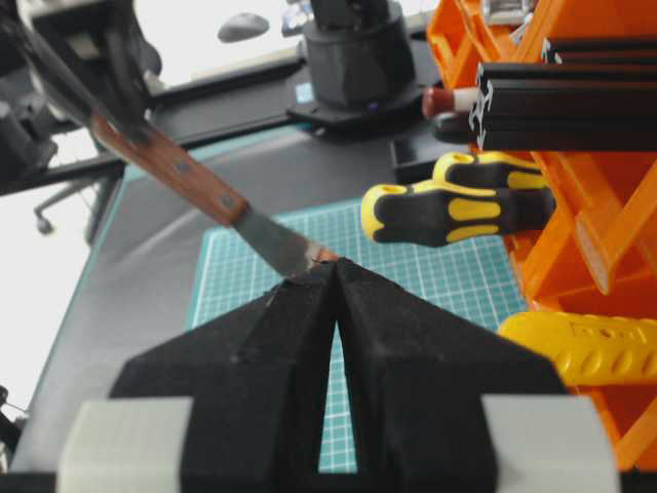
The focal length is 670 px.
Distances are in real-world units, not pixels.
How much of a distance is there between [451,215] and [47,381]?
40.0cm

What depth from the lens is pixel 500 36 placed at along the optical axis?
0.871 feet

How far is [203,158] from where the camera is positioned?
75.6cm

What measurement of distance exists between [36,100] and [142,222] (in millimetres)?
335

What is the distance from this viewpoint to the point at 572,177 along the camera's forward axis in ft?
0.616

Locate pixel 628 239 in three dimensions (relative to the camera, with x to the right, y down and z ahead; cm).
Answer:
(7.0, -0.4, 15.2)

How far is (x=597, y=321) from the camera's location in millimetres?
252

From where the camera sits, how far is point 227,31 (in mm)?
1102

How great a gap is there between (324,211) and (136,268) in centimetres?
18.8

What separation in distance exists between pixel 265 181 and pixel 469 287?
10.61 inches

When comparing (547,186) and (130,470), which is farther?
(547,186)

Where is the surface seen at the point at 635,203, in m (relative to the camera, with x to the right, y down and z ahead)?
(0.071, -0.012, 0.152)

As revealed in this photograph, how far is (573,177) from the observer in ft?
0.613

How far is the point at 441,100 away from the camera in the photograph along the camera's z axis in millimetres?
390

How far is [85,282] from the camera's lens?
0.638 metres

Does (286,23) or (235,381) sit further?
(286,23)

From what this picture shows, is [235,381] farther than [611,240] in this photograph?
No
